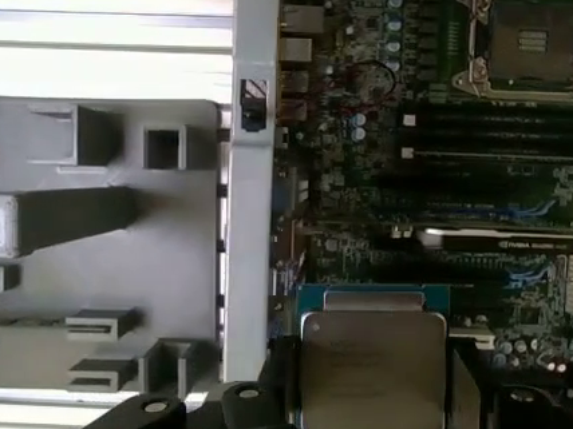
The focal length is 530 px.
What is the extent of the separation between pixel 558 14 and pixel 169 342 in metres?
0.34

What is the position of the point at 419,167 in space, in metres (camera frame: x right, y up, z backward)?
(0.088, 0.031, -0.342)

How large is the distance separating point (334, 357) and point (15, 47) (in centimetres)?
35.0

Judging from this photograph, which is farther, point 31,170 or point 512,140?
point 31,170

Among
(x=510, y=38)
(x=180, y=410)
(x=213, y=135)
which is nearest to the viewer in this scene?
(x=180, y=410)

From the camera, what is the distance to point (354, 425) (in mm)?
158

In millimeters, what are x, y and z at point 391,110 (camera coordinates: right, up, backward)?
(69, 68, -341)

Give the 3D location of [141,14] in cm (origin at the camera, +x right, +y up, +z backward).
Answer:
(-10.2, 14.2, -37.6)

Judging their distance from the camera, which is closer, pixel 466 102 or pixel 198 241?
pixel 466 102

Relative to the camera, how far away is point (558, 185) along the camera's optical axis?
0.34m

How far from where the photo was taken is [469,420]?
0.13m

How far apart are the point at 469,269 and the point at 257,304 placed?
0.629 ft

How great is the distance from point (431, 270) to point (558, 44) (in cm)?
17.0

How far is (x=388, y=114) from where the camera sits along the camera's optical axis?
339mm

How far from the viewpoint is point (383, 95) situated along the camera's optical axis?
1.120 ft

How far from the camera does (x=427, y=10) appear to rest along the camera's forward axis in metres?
0.33

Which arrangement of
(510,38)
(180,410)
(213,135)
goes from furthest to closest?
(213,135)
(510,38)
(180,410)

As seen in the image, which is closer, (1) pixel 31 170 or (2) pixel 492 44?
(2) pixel 492 44

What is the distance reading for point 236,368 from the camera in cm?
20.9

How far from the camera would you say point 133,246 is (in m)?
0.38

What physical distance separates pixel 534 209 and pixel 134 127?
27.8cm

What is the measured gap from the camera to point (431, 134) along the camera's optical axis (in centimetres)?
33.5
